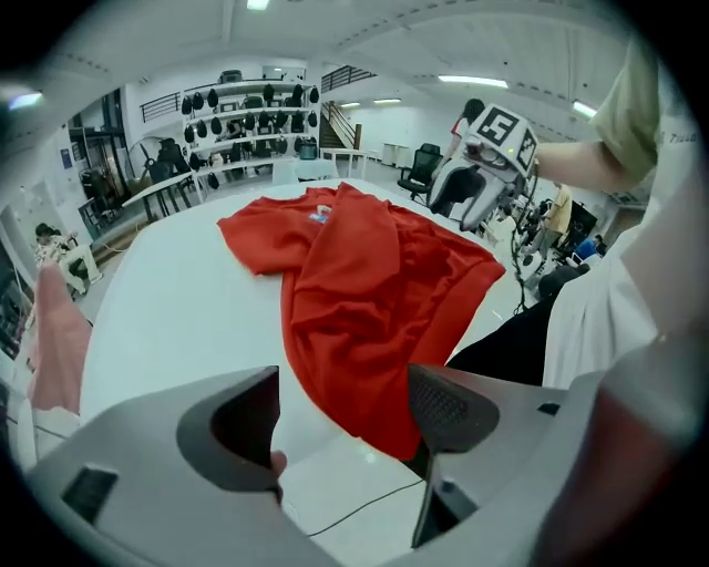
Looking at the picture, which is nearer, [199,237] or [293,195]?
[199,237]

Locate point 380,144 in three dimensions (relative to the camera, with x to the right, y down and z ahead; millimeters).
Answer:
(1087, -5048, 4944)

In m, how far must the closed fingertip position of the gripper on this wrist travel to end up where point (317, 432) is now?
0.070

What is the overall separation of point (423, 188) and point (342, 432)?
2.919 metres

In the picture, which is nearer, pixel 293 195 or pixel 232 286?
pixel 232 286

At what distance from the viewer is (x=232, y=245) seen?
0.228 metres

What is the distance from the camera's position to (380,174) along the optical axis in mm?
4236

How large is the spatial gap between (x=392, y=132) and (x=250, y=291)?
22.630 feet

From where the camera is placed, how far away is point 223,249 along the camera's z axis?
0.242m

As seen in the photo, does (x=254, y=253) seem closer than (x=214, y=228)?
Yes

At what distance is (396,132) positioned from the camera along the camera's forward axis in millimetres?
4375

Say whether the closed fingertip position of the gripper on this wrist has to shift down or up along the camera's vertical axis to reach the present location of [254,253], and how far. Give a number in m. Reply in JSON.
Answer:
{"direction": "up", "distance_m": 0.096}

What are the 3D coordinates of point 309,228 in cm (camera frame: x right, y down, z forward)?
(-5.8, -7.9, 22.8)

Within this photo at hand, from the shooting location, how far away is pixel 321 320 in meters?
0.149

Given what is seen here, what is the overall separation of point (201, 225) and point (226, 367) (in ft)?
1.167

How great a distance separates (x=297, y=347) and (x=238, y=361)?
0.195ft

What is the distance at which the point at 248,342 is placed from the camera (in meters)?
0.145

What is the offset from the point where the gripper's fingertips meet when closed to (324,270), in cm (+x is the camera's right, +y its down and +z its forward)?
(-3.7, -6.8, 7.2)

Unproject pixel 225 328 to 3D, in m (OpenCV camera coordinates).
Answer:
(-0.133, 0.047, 0.151)

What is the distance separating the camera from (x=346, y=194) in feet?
1.207

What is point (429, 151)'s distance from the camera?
2148 millimetres

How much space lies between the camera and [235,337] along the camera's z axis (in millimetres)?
147

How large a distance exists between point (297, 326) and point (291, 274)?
0.068 m

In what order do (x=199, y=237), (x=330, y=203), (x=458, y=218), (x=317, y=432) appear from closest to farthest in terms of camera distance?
(x=317, y=432) → (x=199, y=237) → (x=330, y=203) → (x=458, y=218)

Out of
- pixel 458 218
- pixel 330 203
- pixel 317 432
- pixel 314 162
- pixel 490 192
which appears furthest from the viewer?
pixel 458 218

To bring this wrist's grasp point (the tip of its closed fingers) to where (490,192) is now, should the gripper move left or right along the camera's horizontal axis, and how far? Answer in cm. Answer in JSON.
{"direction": "right", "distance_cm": 19.0}

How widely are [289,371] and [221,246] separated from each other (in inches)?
9.98
